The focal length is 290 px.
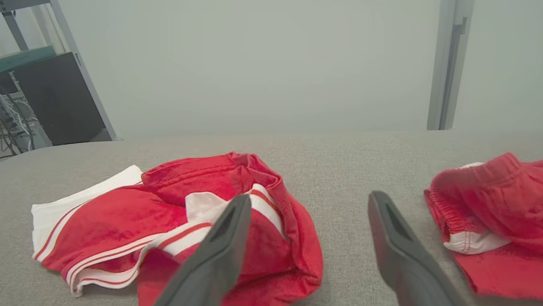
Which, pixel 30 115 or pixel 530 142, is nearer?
pixel 530 142

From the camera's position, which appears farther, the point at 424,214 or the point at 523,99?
the point at 523,99

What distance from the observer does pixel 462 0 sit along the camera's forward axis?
60.9cm

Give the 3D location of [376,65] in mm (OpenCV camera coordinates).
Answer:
(259, -217, 714)

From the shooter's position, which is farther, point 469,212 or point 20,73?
point 20,73

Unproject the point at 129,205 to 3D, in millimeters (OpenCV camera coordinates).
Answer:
(-139, 52, 299)

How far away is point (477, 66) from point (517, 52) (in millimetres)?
89

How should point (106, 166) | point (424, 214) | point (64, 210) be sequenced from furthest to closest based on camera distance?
1. point (106, 166)
2. point (64, 210)
3. point (424, 214)

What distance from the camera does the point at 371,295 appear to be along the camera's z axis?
204 mm

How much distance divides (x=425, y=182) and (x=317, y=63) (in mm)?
511

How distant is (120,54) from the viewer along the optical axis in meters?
0.89

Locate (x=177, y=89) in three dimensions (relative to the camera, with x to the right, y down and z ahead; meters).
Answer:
(-0.268, -0.182, 0.887)

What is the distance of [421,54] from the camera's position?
0.68 metres

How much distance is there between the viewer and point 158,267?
9.23 inches

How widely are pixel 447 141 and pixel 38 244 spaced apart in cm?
51.9

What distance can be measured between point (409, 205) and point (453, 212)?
0.07 m

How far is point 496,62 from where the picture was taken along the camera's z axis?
0.64 meters

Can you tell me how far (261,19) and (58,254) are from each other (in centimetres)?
64.5

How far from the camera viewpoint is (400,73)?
0.71m

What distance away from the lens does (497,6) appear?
1.954 feet

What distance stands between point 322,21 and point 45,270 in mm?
684

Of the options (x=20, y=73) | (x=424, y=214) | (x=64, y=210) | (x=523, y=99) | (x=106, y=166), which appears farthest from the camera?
(x=20, y=73)

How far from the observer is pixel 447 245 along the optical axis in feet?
0.69
